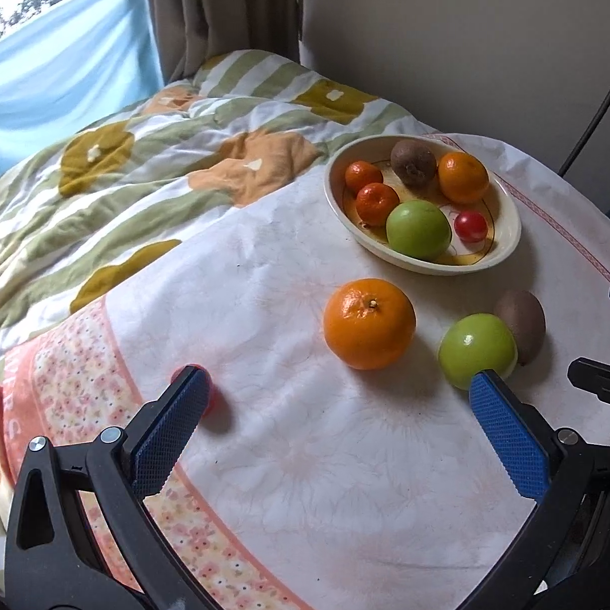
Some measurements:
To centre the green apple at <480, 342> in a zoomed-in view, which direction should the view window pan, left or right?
Right.

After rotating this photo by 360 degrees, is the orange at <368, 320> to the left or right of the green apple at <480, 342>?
Left.

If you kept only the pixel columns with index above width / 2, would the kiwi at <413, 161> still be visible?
Yes.

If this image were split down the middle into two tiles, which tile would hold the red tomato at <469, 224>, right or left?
Right.

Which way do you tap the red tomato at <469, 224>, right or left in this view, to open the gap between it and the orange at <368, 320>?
Right.

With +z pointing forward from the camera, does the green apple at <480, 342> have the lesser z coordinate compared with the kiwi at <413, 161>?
Yes.

